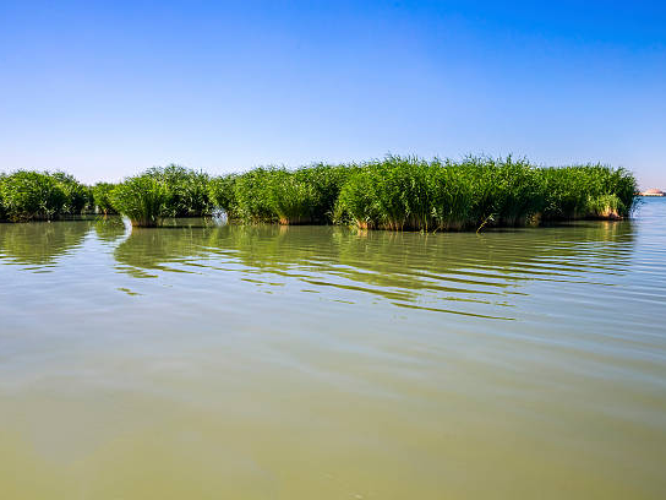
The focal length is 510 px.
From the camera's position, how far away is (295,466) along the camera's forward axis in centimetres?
258

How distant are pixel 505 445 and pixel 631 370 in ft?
5.55

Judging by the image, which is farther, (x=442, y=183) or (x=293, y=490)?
(x=442, y=183)

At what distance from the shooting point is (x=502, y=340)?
4.67 metres

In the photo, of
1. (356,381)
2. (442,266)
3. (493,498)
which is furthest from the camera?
(442,266)

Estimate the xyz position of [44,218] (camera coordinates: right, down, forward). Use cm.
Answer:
(-1851, -201, 3229)

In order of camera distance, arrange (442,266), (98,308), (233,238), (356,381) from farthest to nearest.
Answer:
(233,238) > (442,266) > (98,308) > (356,381)

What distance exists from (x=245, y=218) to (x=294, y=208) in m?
3.68

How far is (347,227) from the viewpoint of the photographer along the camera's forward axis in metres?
23.0

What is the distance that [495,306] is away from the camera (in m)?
6.07

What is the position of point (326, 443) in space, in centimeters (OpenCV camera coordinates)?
(-4, 106, 281)

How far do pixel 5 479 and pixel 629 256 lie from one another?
11.9 meters

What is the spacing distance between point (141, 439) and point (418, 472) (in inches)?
60.1

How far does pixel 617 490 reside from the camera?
238 centimetres

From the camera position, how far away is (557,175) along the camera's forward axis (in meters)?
28.4

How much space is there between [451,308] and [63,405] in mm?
4195

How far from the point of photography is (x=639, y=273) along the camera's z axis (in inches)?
339

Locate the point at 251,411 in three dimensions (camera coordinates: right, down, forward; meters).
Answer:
(-0.52, 1.02, 3.21)

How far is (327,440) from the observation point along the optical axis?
9.29 feet

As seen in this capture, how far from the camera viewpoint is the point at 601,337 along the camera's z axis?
4731 millimetres

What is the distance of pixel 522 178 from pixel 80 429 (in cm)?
2135

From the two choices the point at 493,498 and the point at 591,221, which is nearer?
the point at 493,498
